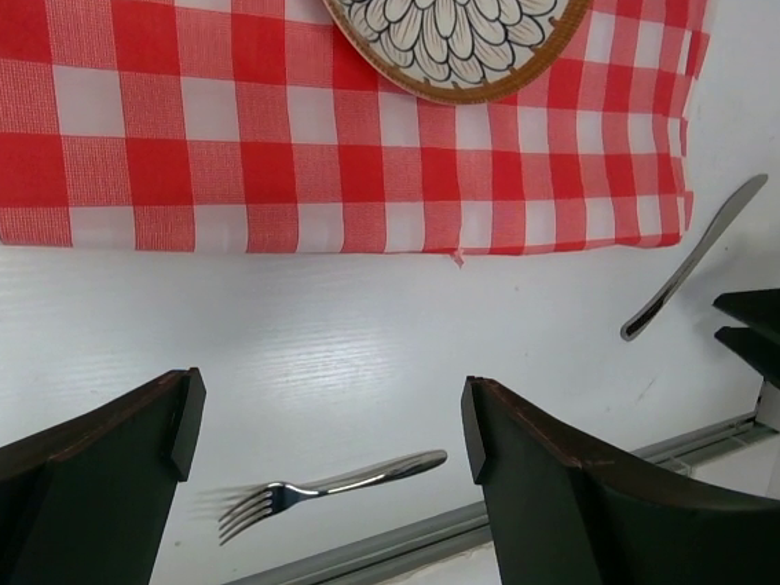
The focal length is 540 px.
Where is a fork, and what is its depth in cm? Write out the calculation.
Pixel: (273, 498)
Edges: (218, 523), (411, 454)
Size in the image = √((411 − 218)² + (523 − 454)²) = 205 px
Physical size ≈ 15.4 cm
Depth = focal length × physical size / size in the image = 540 × 15.4 / 205 = 40.6 cm
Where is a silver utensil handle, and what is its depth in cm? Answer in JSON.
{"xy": [401, 468], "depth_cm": 42.6}
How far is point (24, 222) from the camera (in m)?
0.240
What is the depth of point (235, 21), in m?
0.276
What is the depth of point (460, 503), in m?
0.474
